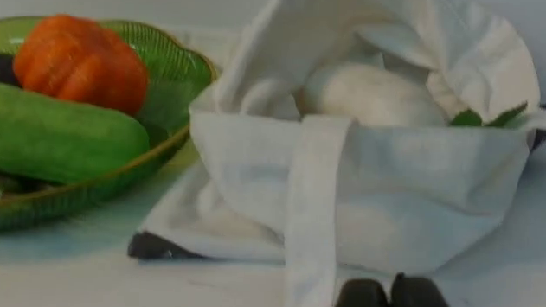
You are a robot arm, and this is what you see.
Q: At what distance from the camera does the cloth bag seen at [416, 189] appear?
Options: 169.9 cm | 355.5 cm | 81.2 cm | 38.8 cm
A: 38.8 cm
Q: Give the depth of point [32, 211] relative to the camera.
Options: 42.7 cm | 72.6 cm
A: 42.7 cm
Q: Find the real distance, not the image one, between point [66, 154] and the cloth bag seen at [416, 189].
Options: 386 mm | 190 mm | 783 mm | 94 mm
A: 190 mm
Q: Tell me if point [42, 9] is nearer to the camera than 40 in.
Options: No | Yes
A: Yes
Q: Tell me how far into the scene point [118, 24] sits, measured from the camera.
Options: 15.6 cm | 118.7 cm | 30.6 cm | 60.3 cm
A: 60.3 cm
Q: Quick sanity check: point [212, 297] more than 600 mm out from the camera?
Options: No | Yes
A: No
